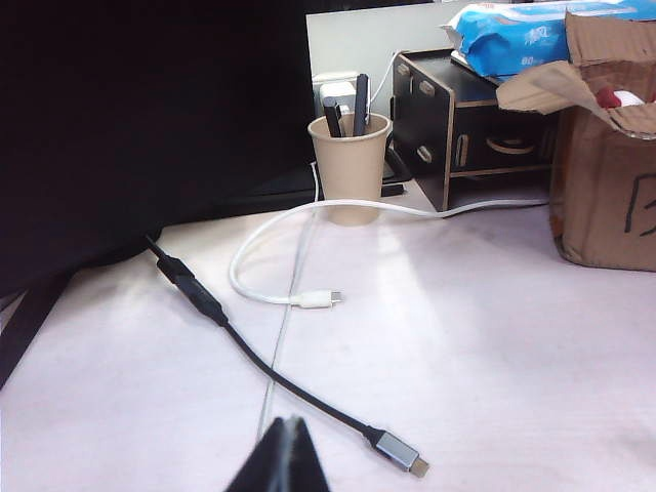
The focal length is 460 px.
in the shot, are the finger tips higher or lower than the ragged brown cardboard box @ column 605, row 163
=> Lower.
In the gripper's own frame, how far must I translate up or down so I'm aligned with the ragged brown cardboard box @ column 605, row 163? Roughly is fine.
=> Down 0.03 m.
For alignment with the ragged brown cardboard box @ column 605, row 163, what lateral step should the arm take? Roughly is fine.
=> Right 0.19 m.
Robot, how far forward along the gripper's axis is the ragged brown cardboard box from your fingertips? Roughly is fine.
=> 0.25 m.
